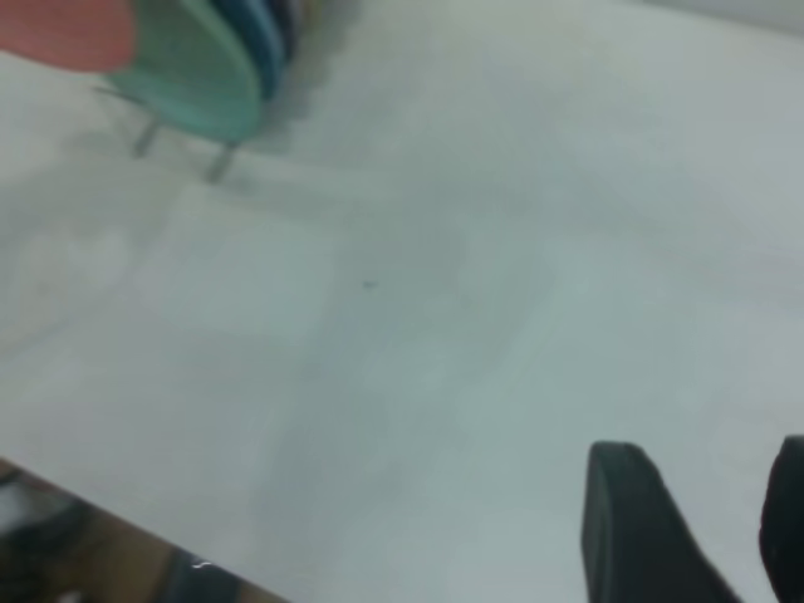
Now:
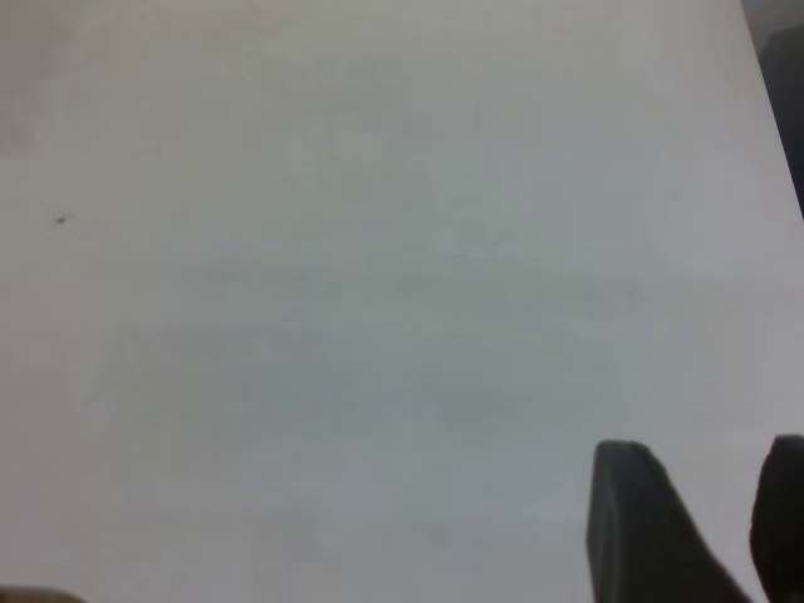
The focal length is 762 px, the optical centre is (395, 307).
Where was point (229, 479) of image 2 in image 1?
[439, 577]
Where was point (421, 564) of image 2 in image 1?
out of view
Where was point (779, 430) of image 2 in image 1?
out of view
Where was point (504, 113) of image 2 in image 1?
[787, 284]
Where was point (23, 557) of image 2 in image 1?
[278, 583]
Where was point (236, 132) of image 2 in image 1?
[517, 241]
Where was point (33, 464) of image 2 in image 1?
[298, 508]
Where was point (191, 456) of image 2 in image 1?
[414, 545]
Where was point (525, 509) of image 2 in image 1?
out of view
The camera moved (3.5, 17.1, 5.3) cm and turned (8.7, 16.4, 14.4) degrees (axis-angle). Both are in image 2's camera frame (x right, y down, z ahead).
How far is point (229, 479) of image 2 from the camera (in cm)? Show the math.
In image 1: (439, 577)
Lens distortion: small
Without the rotation = (439, 577) rotated by (-8.7, -16.4, -14.4) degrees = (303, 726)
Disparity in y = 726 - 479 = 247 px
Pixels from centre = 726 - 307 = 419 px
Depth = (focal length × move down - pixels from centre × move ahead) / disparity = (762 × 17.1 - 419 × 5.3) / 247 = (13030.2 - 2220.7) / 247 = 10809.5 / 247 = 43.8 cm
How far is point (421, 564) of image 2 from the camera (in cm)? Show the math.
In image 1: out of view, so can't triangulate
Estimated depth ≈ 41.4 cm
